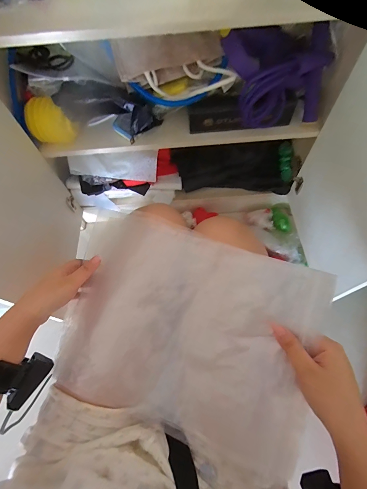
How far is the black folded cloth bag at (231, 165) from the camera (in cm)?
85.3
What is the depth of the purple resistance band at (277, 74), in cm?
59.4
